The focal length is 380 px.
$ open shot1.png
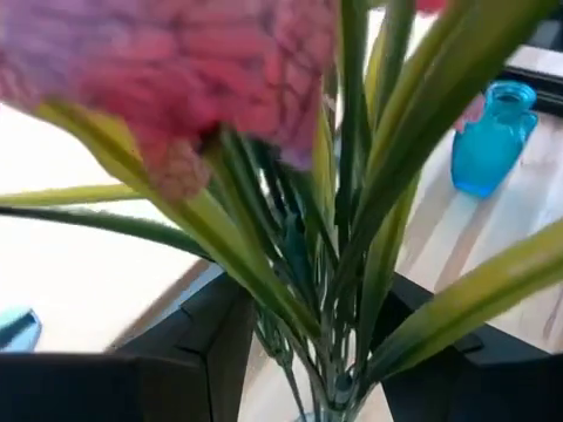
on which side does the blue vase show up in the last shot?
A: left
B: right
B

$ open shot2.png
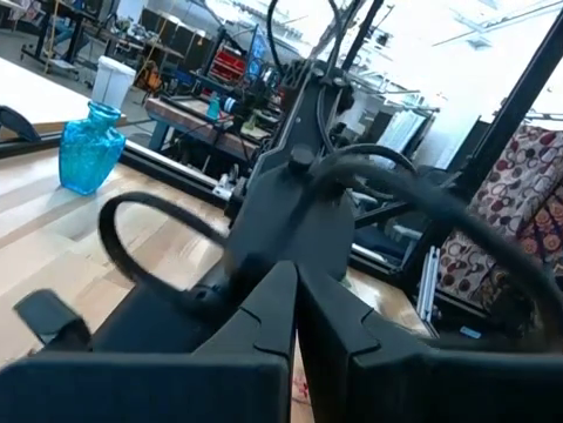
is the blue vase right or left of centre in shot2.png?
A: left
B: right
A

